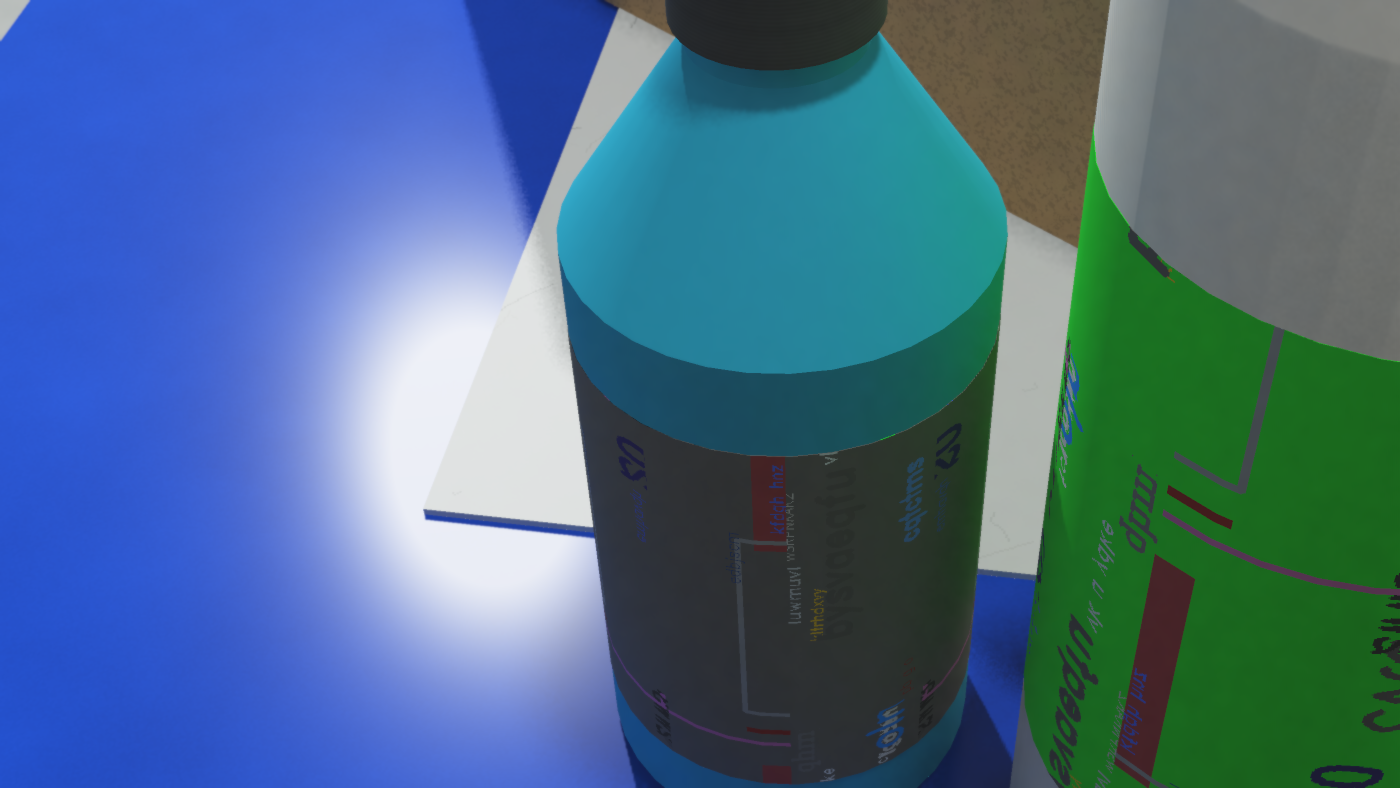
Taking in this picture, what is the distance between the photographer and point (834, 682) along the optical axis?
295 mm

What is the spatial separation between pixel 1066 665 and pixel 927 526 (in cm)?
3.0

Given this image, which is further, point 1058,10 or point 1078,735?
point 1058,10

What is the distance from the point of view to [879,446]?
0.260 meters

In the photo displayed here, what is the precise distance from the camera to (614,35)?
514 mm

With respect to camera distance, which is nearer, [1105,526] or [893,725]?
[1105,526]

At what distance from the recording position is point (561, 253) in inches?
10.47

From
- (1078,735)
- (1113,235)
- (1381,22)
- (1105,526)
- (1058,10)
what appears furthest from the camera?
(1058,10)

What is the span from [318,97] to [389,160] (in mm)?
38

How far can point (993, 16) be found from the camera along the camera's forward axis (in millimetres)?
417

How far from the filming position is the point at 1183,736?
249 millimetres

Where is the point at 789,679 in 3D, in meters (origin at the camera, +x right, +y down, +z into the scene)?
(0.014, 0.046, 0.293)

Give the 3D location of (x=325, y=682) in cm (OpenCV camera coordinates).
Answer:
(-7.4, 5.7, 35.6)

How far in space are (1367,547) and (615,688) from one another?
16.2cm

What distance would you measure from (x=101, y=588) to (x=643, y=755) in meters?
0.124

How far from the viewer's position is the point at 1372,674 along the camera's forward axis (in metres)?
0.227

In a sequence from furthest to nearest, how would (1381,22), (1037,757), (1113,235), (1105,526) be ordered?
(1037,757)
(1105,526)
(1113,235)
(1381,22)

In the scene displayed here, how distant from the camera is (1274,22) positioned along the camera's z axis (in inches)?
6.92

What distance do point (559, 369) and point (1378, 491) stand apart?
237 millimetres

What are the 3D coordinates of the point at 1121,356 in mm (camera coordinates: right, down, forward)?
(52, -5, 222)

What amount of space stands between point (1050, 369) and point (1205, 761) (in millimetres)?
168

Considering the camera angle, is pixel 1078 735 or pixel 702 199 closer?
pixel 702 199

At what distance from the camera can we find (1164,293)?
0.682ft
